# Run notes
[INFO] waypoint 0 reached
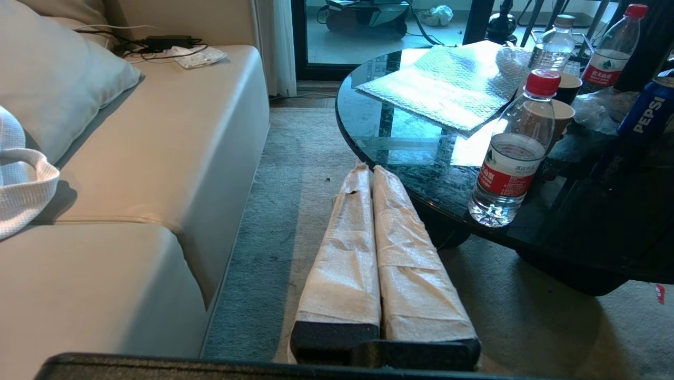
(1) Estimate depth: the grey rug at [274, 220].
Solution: 110.5 cm
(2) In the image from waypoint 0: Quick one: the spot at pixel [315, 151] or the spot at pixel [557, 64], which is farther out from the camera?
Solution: The spot at pixel [315, 151]
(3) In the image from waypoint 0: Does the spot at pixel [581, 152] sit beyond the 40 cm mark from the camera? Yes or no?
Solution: Yes
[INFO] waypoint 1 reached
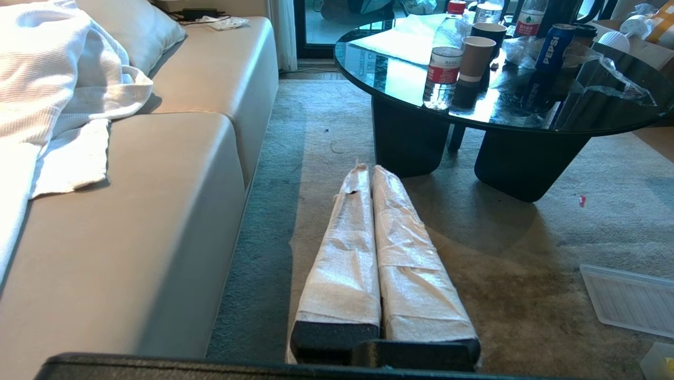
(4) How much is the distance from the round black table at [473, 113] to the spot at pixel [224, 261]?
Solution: 62.7 cm
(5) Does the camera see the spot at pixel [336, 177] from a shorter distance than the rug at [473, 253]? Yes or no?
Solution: No
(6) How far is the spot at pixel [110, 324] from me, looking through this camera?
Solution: 37.8 cm
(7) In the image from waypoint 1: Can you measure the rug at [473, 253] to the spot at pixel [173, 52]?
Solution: 107.4 cm
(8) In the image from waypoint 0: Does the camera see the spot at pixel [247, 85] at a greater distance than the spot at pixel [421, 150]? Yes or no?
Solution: Yes
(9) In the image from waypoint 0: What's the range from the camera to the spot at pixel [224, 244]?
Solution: 71.7 cm
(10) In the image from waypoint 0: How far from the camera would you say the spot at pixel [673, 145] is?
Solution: 68.2 cm
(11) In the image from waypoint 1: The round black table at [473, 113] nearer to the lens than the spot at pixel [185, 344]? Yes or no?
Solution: No
